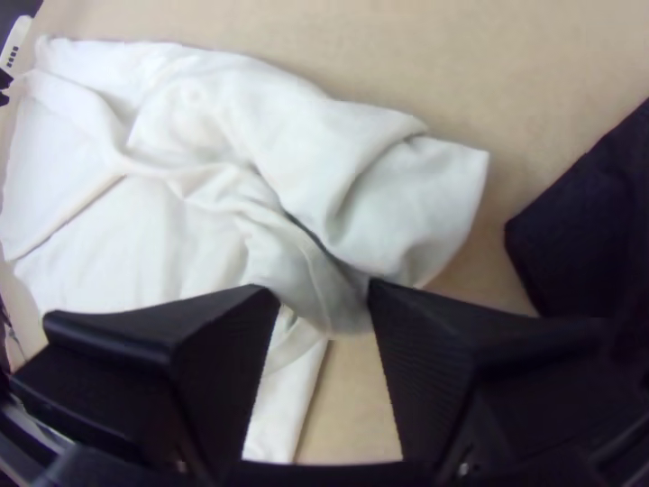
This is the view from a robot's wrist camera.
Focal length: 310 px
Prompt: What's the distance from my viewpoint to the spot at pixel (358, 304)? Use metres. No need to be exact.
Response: Approximately 0.12 m.

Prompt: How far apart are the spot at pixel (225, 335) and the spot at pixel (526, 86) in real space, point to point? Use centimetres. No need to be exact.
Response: About 16 cm, straight-line.

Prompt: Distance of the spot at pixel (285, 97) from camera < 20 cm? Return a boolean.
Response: True

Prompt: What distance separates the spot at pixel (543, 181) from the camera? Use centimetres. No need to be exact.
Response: Roughly 11 cm.

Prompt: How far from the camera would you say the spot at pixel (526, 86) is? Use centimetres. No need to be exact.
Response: About 11 cm from the camera.

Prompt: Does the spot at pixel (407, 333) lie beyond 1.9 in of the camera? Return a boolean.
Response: True

